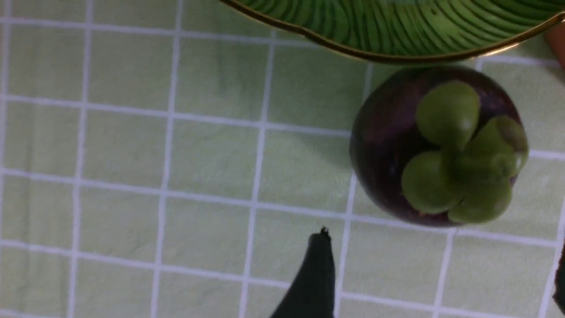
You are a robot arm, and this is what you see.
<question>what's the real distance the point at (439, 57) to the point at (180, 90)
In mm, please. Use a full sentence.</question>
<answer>distance from the point at (439, 57) to the point at (180, 90) is roughly 124 millimetres</answer>
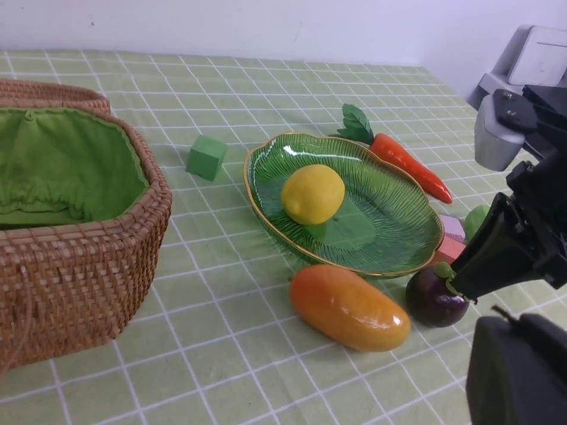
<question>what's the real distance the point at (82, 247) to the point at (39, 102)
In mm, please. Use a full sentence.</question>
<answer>distance from the point at (82, 247) to the point at (39, 102) is roughly 162 millimetres</answer>
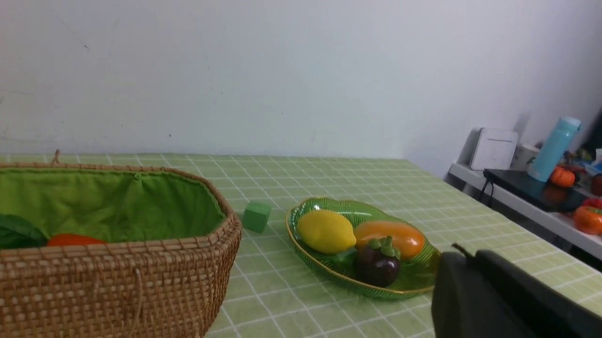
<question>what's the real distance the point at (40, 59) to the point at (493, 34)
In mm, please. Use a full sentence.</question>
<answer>distance from the point at (40, 59) to the point at (493, 34) is roughly 1074 millimetres</answer>
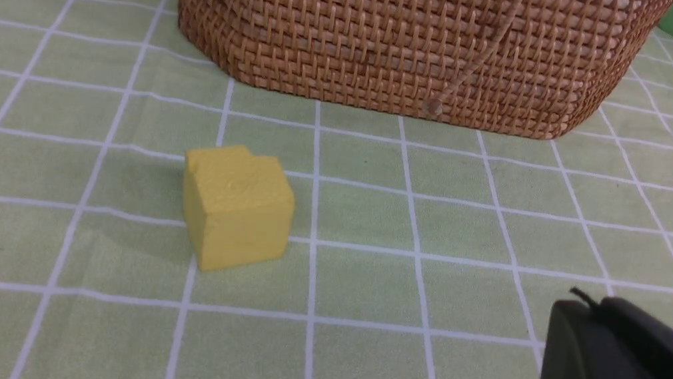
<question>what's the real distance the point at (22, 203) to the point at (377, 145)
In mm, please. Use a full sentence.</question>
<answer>distance from the point at (22, 203) to the point at (377, 145) is roughly 169 millimetres</answer>
